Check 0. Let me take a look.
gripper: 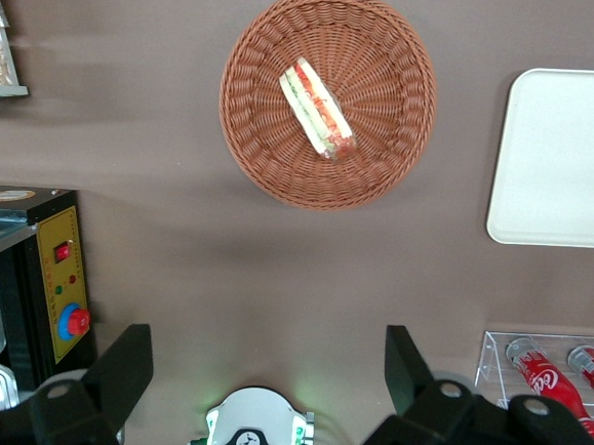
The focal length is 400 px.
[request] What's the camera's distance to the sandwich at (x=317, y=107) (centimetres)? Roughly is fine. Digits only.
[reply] 50
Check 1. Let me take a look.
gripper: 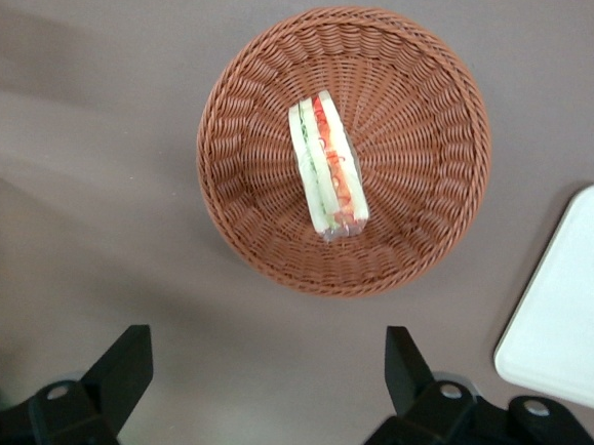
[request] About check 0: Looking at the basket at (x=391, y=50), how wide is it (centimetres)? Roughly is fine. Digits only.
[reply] 29
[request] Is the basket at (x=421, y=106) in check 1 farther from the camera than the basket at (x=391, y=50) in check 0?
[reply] nope
